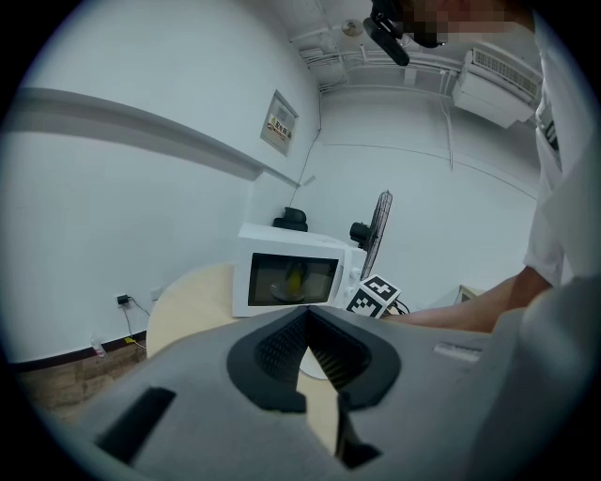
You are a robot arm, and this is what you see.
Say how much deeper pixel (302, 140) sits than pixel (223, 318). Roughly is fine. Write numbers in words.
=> Four feet
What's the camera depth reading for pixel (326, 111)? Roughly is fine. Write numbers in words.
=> Six feet
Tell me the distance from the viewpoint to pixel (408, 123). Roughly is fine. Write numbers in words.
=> Four feet
